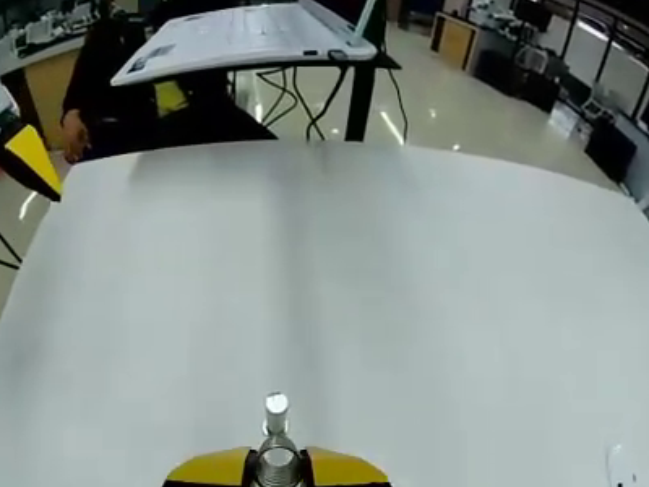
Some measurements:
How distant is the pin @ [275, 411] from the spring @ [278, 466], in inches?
Around 2.2 in
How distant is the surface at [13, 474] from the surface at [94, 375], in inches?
Around 4.3 in
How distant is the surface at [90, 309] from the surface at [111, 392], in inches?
Around 3.2 in
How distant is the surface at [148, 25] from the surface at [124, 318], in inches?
Around 42.5 in
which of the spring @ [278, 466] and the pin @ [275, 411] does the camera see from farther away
The pin
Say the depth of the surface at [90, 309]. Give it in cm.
Around 23.5 cm
